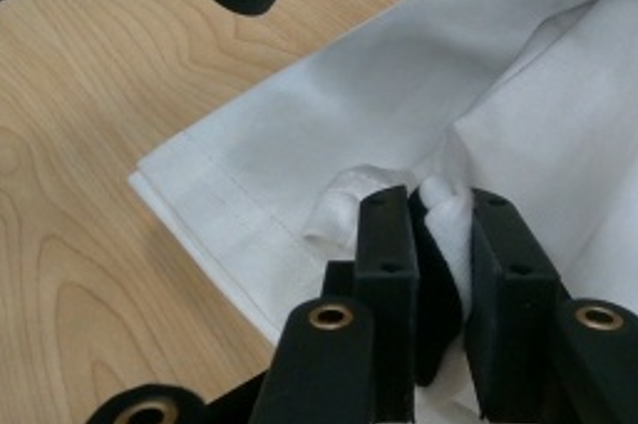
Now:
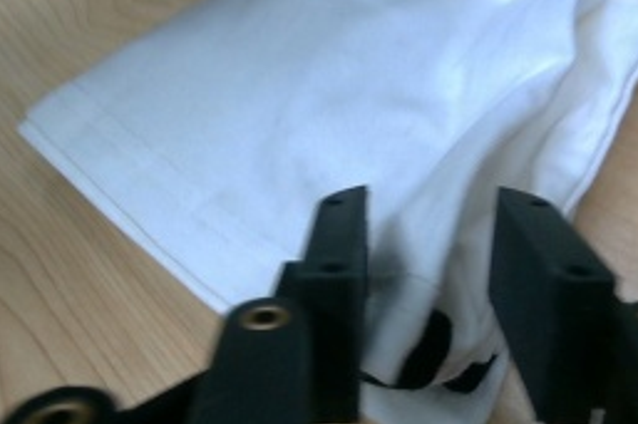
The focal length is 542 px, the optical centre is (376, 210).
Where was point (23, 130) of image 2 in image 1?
[133, 180]
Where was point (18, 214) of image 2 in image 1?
[124, 268]
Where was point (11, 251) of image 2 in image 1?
[117, 310]
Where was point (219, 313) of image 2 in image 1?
hidden
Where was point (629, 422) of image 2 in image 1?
on the gripper
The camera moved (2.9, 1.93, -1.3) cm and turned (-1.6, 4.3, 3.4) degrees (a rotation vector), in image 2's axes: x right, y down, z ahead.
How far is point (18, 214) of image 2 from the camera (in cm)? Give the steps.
Same point in image 1: (124, 268)
Lens distortion: small
Without the rotation = (124, 268) rotated by (1.6, -4.3, -3.4) degrees = (77, 271)
Shift in x = 77 - 18 = 59 px
Pixels from centre = 77 - 376 = -299 px
Depth = (focal length × move right - pixels from centre × move ahead) / shift = (542 × 2.9 - (-299) × (-1.3)) / 59 = (1571.8 - 388.7) / 59 = 1183.1 / 59 = 20.1 cm
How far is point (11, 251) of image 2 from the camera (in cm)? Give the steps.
Same point in image 1: (117, 310)
Lens distortion: small
Without the rotation = (117, 310) rotated by (1.6, -4.3, -3.4) degrees = (73, 315)
Shift in y = 315 - 251 = 64 px
Pixels from centre = 315 - 210 = 105 px
Depth = (focal length × move down - pixels from centre × move ahead) / shift = (542 × 1.93 - 105 × (-1.3)) / 64 = (1046.06 - (-136.5)) / 64 = 1182.56 / 64 = 18.5 cm
